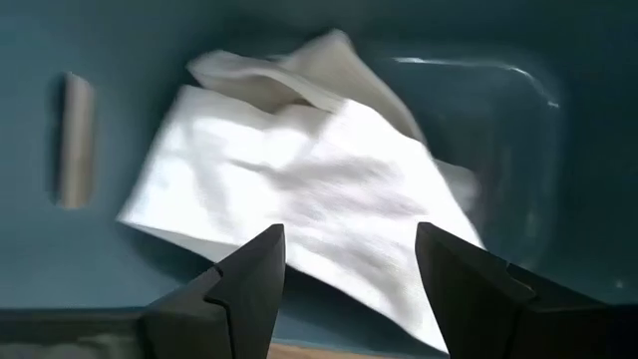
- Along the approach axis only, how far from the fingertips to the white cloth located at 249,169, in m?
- 0.060 meters in the pointing direction.
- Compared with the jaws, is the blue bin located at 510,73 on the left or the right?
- Right for the blue bin located at 510,73.
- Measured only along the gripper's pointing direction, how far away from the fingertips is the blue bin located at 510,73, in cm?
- Around 11.5 centimeters forward.
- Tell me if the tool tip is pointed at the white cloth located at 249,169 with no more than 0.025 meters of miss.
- no
